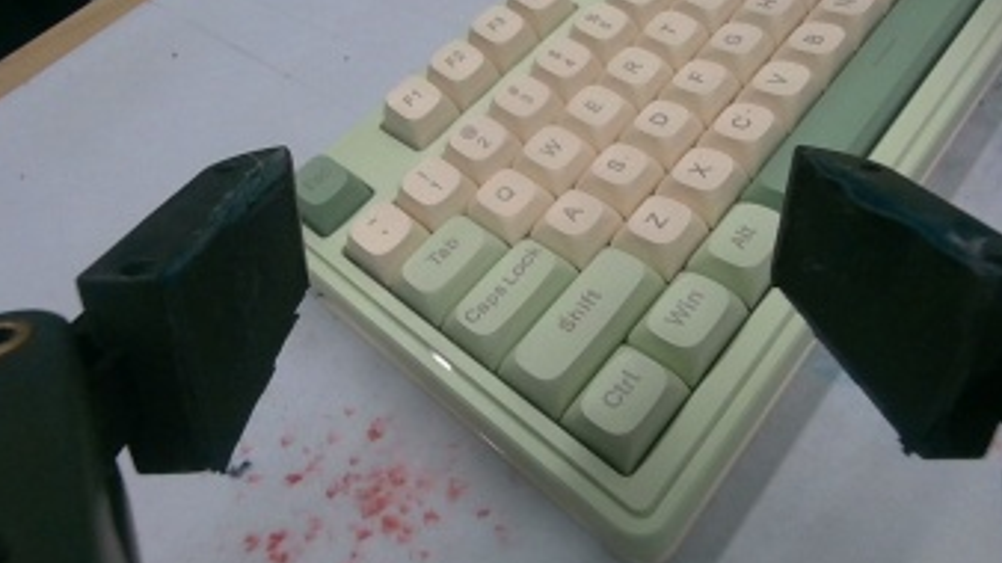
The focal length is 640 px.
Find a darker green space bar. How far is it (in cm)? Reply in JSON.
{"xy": [846, 122], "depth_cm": 16.2}
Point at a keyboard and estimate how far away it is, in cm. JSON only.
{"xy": [775, 13], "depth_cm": 18.9}
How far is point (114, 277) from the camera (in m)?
0.068
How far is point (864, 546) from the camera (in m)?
0.130
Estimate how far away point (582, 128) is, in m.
0.179
